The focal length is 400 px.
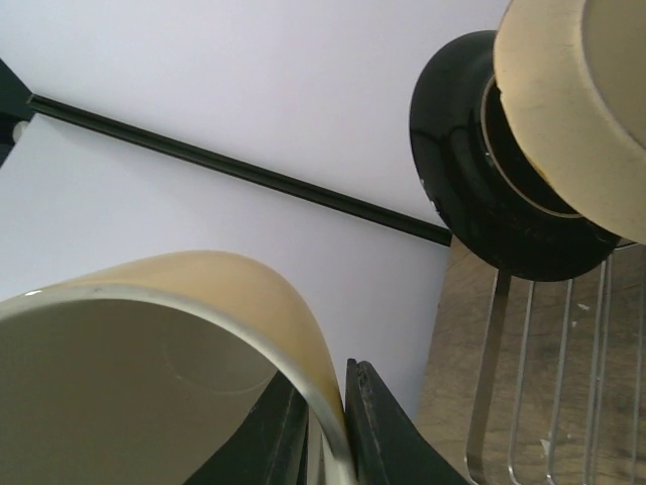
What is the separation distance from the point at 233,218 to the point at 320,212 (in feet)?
0.614

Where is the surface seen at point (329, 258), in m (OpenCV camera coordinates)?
(0.018, 0.033, 0.838)

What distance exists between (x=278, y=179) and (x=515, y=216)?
0.619 m

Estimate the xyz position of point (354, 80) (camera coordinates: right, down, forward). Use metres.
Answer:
(0.045, -0.217, 0.527)

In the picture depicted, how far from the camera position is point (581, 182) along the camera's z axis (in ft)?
0.687

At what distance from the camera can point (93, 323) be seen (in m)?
0.113

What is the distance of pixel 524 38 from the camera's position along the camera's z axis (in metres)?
0.216

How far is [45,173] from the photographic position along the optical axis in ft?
2.702

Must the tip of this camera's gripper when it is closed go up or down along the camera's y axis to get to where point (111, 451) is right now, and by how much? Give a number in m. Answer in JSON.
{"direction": "down", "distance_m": 0.029}

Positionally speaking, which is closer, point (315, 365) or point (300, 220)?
point (315, 365)

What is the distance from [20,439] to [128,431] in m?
0.032

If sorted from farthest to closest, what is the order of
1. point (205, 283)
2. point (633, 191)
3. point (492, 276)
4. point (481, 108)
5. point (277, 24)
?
point (492, 276), point (277, 24), point (481, 108), point (633, 191), point (205, 283)

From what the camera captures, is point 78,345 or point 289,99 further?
point 289,99

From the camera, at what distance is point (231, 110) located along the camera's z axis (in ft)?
2.233

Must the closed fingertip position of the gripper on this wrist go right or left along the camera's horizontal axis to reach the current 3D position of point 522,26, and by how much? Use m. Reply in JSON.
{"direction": "right", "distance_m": 0.112}

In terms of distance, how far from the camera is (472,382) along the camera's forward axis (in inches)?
21.57

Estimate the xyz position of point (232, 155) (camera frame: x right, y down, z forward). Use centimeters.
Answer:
(-18.8, -18.5, 83.5)

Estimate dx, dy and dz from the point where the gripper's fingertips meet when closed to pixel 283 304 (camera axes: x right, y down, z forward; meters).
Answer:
(-0.011, -0.019, 0.005)

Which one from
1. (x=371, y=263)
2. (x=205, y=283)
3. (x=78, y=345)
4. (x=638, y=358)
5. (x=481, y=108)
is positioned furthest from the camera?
(x=371, y=263)

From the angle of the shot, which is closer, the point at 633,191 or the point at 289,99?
the point at 633,191

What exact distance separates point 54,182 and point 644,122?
0.957m

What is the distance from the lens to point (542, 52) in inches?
8.30

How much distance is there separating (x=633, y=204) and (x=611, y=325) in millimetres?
190

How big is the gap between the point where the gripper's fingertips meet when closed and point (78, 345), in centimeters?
7.3

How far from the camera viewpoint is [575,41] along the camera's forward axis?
0.207 meters

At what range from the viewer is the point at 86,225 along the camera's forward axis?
800mm

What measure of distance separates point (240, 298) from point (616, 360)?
0.375 metres
